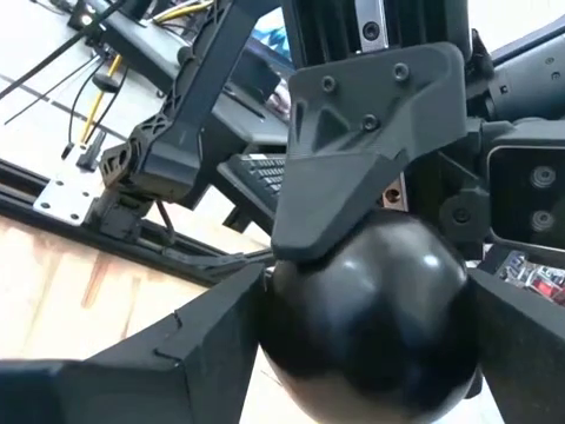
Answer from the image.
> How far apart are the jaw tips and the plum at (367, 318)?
1.1 inches
